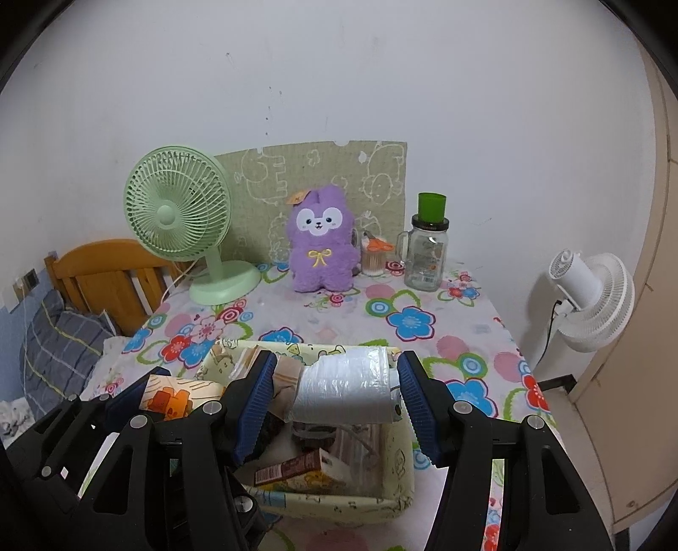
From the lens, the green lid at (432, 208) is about 428 millimeters away.
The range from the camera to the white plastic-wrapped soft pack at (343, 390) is 113 millimeters.
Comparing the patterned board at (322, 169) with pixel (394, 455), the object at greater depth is the patterned board at (322, 169).
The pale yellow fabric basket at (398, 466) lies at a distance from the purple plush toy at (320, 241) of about 410 millimeters.
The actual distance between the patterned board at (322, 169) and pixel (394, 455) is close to 540 millimeters.
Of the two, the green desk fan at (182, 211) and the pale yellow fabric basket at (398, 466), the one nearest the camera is the pale yellow fabric basket.
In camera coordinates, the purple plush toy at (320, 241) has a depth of 491 millimeters.
